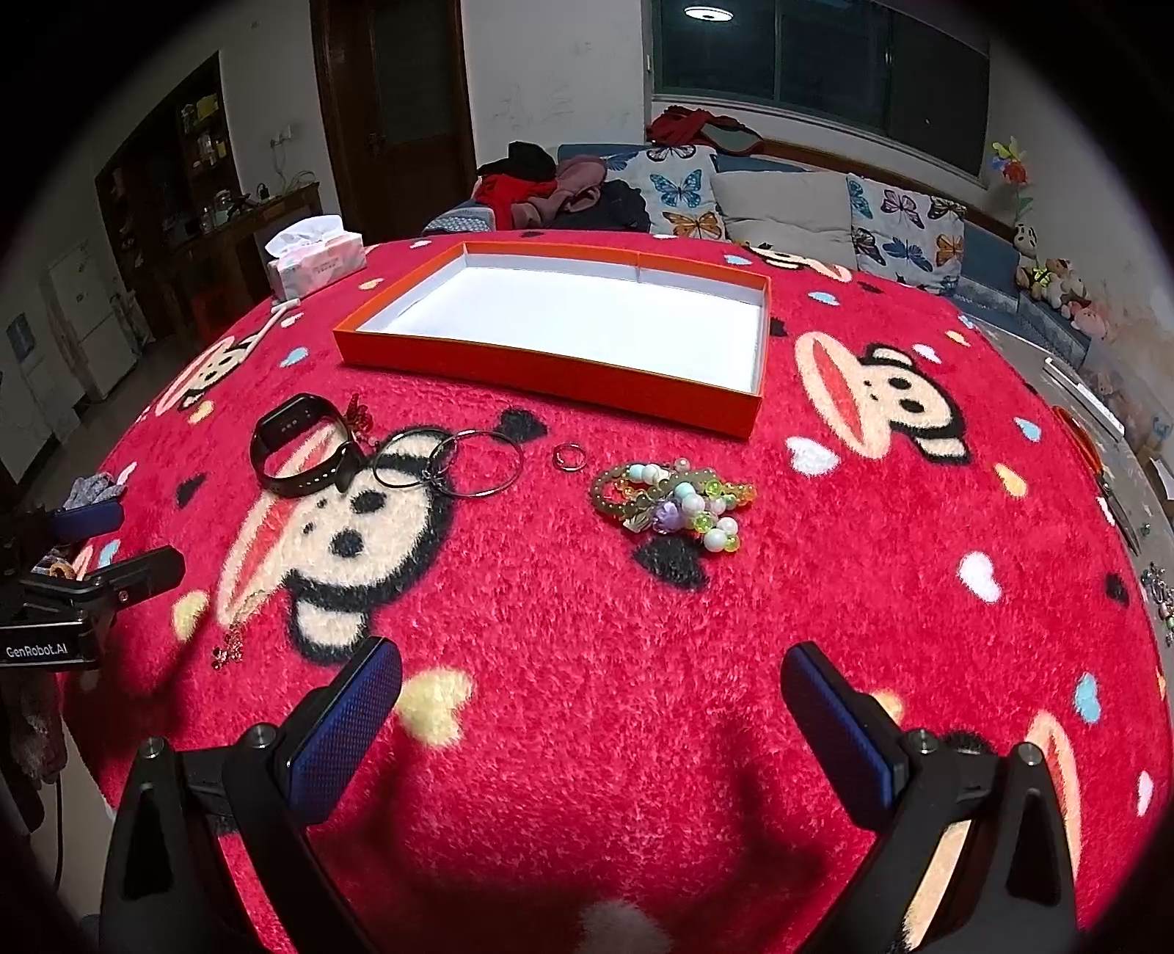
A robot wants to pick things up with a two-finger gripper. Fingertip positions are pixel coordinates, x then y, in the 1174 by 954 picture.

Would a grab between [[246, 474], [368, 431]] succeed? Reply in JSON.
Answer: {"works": true}

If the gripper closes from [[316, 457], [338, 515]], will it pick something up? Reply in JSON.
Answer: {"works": true}

